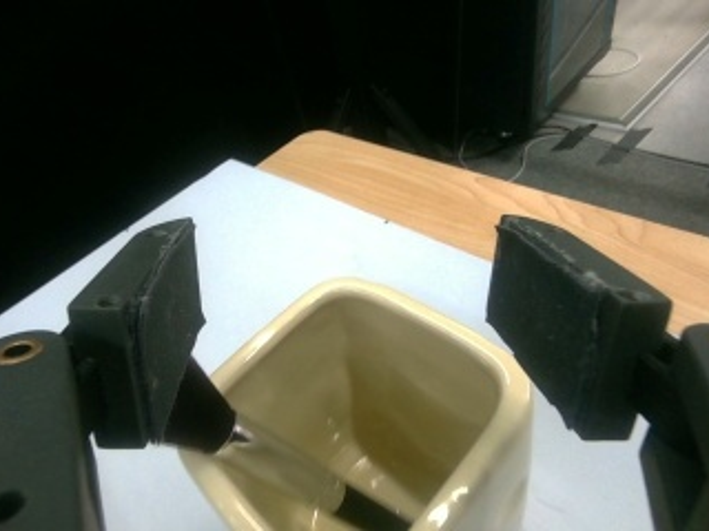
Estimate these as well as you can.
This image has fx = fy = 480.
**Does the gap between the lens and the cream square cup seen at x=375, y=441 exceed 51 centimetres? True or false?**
False

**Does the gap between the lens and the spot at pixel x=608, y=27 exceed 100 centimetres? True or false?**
True

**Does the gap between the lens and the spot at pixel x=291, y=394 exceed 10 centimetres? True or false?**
True

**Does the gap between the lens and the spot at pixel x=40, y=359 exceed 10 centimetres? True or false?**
False

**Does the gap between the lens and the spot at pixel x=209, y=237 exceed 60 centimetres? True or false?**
False

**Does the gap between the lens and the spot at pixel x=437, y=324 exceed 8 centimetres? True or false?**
True

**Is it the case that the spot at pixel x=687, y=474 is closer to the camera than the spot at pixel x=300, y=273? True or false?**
True

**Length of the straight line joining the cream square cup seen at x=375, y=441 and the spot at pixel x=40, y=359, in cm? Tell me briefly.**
roughly 18.3 centimetres

